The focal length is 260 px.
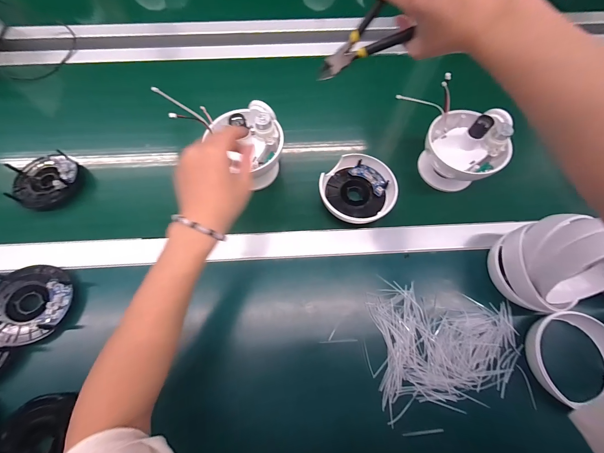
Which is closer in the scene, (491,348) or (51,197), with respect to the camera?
(491,348)

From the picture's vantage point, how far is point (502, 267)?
356mm

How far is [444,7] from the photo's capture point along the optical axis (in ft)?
0.685

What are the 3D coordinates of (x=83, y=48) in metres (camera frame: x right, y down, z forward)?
(-0.491, -0.400, 0.583)

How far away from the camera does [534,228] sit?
0.335 metres

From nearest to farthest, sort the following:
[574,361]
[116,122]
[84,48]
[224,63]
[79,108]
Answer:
[574,361] → [84,48] → [79,108] → [116,122] → [224,63]

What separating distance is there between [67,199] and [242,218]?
0.957 ft

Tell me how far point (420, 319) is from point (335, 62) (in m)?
0.349

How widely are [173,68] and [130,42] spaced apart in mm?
191

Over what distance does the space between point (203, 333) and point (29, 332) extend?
22.0 cm

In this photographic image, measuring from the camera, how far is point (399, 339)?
35.3 centimetres

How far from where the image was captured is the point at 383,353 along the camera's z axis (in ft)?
1.143

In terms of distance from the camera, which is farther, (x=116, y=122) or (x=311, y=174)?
(x=116, y=122)

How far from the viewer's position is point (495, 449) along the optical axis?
1.047ft

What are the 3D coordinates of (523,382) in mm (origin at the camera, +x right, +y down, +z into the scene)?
(292, 205, 341)

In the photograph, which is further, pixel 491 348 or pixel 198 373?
pixel 198 373

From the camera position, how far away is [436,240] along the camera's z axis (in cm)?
48.1

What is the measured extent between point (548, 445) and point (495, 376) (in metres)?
0.078

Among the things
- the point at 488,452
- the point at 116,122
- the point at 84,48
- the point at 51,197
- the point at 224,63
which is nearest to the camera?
the point at 488,452

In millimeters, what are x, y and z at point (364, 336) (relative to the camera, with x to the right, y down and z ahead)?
(86, 151, 355)

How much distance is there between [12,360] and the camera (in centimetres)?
33.3

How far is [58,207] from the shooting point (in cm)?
42.9

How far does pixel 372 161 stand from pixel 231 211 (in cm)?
26.6
